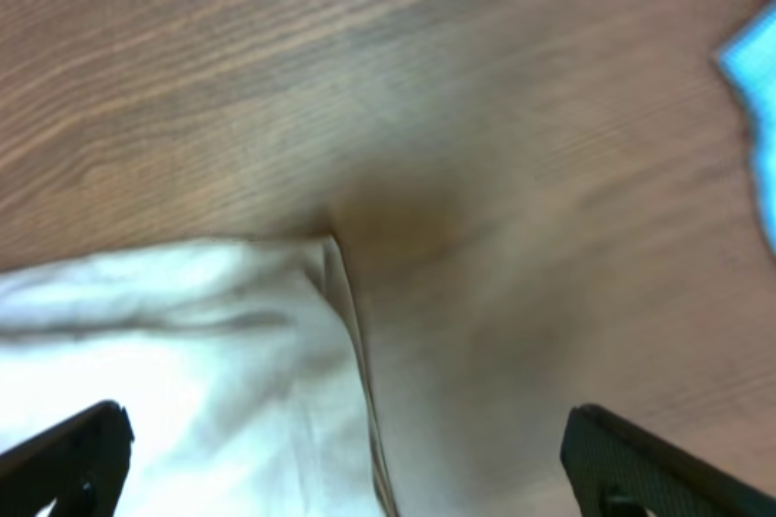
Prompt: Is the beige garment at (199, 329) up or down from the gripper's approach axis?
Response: down

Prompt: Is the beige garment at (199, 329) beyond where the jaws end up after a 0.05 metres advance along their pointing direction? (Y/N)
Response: Y

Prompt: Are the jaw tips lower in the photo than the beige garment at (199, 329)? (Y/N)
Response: Y

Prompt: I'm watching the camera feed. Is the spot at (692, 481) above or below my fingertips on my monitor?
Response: below

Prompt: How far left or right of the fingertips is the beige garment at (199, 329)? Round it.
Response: left by 0.07 metres

